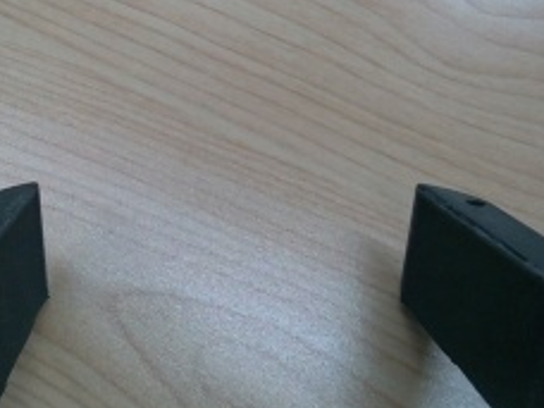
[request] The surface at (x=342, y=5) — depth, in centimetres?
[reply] 15.0 centimetres
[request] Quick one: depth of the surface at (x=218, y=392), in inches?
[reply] 3.8 inches
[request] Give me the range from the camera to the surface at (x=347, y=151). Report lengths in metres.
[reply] 0.126 metres
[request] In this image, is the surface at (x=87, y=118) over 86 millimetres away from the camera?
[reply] Yes
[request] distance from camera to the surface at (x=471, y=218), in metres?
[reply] 0.082 metres
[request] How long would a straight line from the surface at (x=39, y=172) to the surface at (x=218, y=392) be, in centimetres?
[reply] 6.1 centimetres
